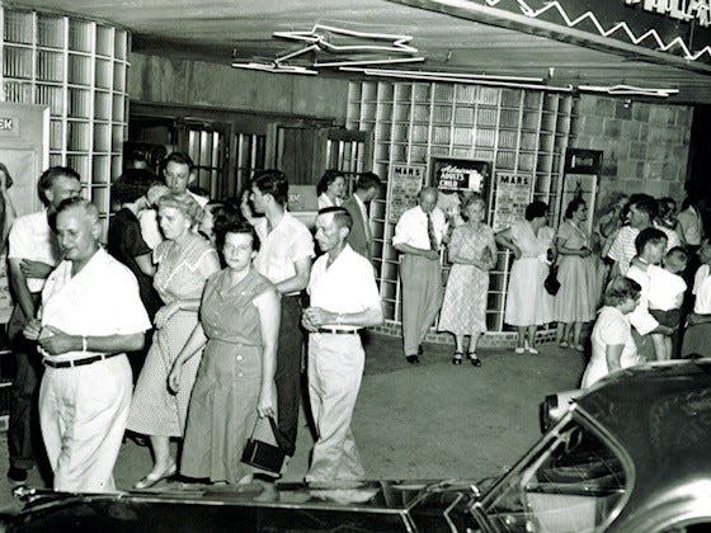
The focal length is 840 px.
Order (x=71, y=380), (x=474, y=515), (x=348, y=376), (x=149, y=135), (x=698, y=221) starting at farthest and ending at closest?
(x=698, y=221), (x=149, y=135), (x=348, y=376), (x=71, y=380), (x=474, y=515)

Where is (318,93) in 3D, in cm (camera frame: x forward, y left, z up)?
(1113, 50, 229)

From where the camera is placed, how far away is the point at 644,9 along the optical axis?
6742mm

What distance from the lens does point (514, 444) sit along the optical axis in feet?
23.8

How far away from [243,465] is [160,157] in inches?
213

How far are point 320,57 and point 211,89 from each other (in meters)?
2.29

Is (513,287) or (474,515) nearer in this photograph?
(474,515)

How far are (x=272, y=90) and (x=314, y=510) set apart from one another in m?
8.05

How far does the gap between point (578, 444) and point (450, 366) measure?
652cm

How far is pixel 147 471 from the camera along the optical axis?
20.2 ft

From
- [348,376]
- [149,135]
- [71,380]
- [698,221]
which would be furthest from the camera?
[698,221]

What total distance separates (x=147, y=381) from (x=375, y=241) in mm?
5999

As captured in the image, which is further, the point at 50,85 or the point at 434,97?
the point at 434,97

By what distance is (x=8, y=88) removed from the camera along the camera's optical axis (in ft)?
20.9

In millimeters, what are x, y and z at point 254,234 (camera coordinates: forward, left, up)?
(5371, 644, 206)

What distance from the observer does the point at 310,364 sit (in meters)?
5.87

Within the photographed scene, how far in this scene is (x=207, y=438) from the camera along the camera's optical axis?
523 centimetres

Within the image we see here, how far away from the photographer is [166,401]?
576 centimetres

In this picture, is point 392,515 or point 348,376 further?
point 348,376

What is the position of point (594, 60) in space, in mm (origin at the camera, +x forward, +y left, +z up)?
(7758, -2204, 1901)

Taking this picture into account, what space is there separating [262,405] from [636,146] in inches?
364

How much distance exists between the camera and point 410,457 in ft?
22.2

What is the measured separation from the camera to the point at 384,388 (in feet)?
28.6
